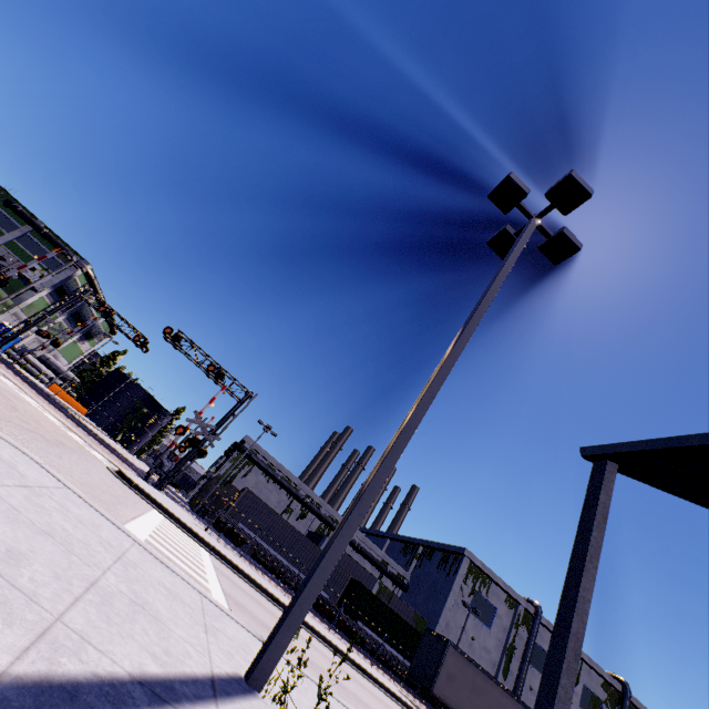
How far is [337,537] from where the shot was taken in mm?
4164

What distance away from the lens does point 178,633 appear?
327 centimetres

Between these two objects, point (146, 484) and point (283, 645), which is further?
point (146, 484)

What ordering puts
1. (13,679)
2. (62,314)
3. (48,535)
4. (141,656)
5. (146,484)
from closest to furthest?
(13,679) → (141,656) → (48,535) → (146,484) → (62,314)

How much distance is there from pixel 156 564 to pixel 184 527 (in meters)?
12.1

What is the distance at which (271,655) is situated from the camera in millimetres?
3539

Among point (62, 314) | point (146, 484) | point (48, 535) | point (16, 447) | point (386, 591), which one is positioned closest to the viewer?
point (48, 535)

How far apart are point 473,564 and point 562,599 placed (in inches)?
1904

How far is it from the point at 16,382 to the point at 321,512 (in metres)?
37.5

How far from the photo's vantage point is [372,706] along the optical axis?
10.4 meters

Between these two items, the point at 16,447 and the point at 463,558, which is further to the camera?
the point at 463,558

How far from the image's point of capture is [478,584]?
45031 mm

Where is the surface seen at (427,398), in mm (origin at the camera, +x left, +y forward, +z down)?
(-1097, 5359, 662)

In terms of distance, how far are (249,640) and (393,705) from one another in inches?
594

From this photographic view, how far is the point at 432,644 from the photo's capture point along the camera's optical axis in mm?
22438

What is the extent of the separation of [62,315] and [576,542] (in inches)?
2692

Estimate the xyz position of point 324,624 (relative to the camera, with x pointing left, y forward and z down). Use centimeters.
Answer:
(222, 2578, 1962)

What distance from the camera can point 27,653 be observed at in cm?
164

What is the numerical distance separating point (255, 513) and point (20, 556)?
1231 inches

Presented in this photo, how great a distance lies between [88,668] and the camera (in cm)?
186

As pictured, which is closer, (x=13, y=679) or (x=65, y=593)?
(x=13, y=679)

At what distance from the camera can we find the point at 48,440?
399 inches

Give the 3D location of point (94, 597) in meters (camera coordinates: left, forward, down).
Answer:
(1.94, 2.65, 1.82)
